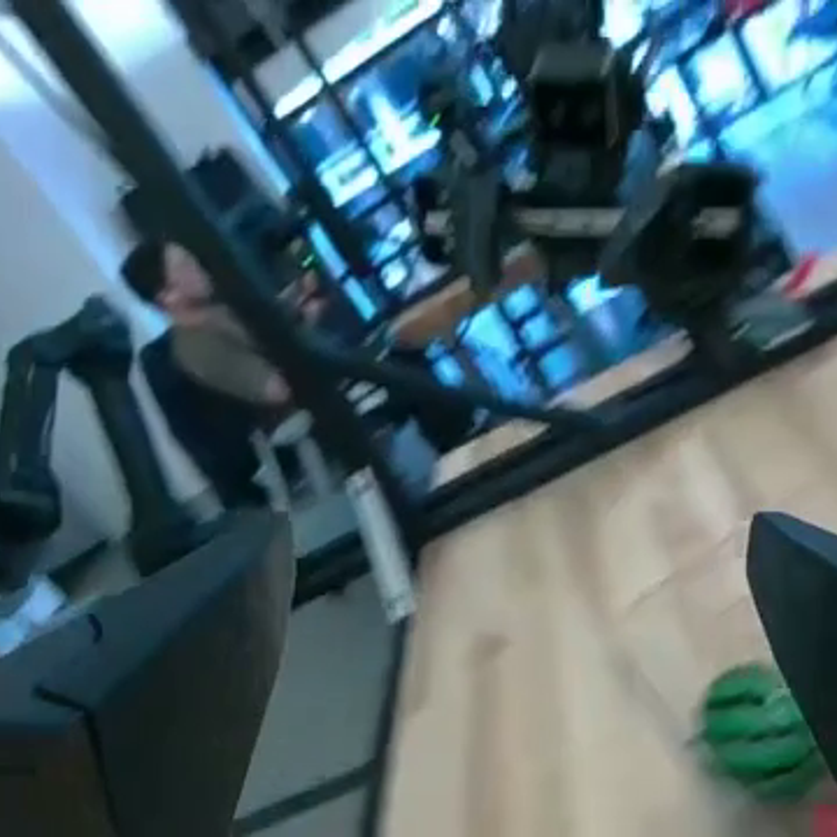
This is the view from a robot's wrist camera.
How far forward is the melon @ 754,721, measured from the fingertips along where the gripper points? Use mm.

183 mm or so.

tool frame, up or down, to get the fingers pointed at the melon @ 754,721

The gripper should go down.

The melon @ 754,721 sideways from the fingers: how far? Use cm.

12.1 cm to the right, more or less.

